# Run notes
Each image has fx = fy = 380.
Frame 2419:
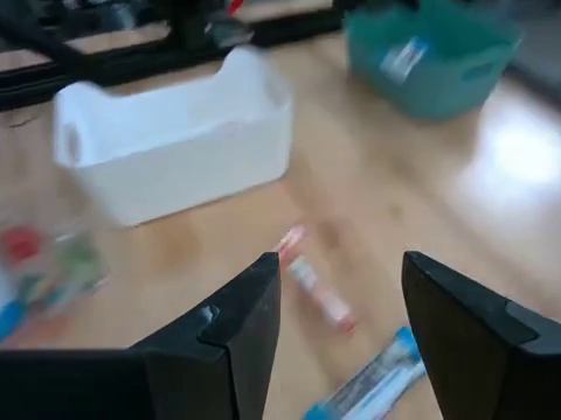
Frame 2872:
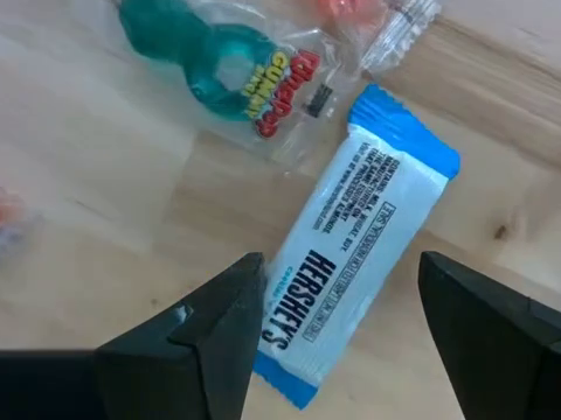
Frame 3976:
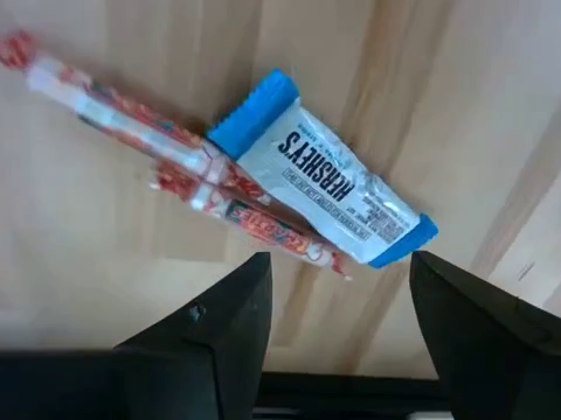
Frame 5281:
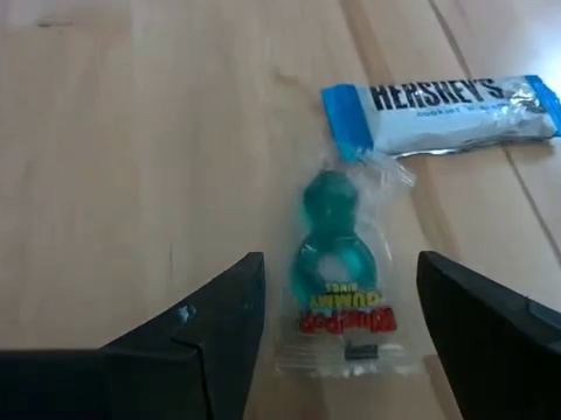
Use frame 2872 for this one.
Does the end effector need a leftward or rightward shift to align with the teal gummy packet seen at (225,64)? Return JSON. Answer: {"value": "left"}
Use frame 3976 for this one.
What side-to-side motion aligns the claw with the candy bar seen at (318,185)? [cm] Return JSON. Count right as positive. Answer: {"right_cm": -1.0}
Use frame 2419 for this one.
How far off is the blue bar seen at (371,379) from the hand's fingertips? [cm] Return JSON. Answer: {"value_cm": 16.2}
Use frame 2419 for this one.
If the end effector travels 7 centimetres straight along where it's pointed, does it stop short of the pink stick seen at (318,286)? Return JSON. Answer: {"value": true}
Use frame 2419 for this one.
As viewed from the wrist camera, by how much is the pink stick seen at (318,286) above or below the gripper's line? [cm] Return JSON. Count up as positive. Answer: {"up_cm": -10.3}
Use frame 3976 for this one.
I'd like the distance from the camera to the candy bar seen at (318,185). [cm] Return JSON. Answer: {"value_cm": 13.5}
